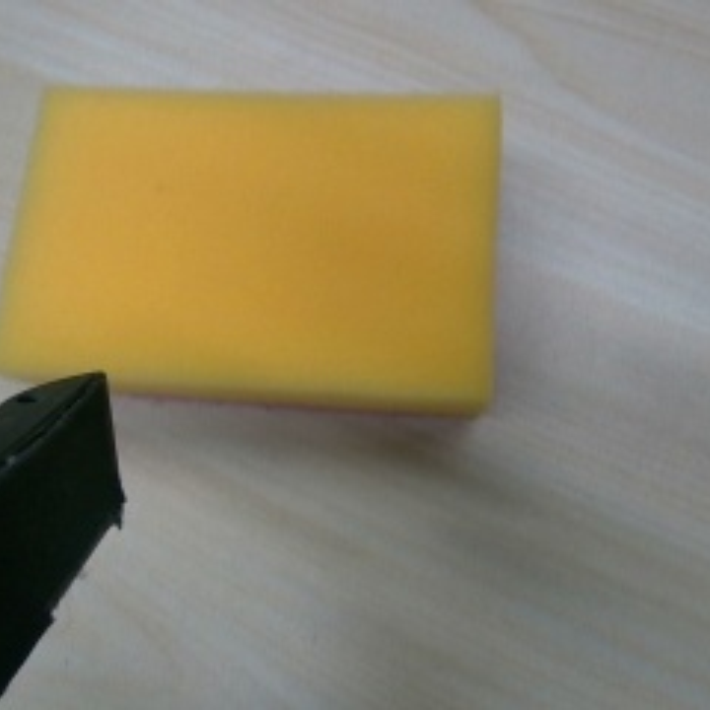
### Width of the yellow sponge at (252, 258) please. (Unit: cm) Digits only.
6.9

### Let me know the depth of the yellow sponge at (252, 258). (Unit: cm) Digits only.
13.7

